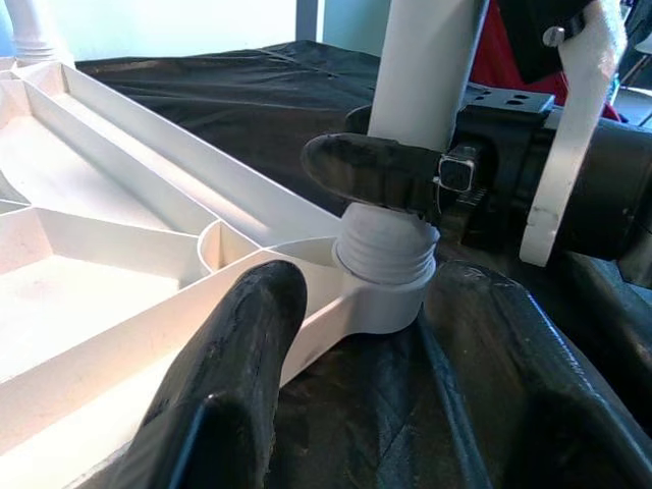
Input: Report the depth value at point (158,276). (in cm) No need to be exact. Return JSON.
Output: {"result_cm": 23}
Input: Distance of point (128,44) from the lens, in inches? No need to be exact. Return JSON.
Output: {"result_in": 24}
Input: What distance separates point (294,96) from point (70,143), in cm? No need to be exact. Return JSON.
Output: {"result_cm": 30}
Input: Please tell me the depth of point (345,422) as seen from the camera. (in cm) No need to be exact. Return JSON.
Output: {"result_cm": 18}
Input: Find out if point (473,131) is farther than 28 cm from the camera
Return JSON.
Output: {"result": false}
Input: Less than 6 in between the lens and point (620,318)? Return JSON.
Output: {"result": false}
